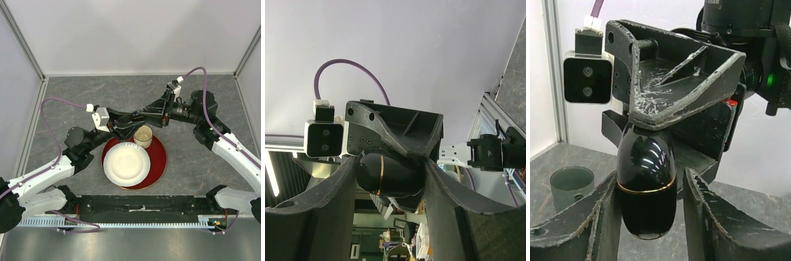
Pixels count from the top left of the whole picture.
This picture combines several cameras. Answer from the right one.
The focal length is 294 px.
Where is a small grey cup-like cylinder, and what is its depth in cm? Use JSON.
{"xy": [572, 185], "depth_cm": 63.0}
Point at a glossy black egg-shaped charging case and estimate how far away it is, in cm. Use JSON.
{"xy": [647, 185], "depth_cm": 11.3}
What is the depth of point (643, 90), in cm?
13.9
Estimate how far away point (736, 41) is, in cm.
23.4
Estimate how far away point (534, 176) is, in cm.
75.7
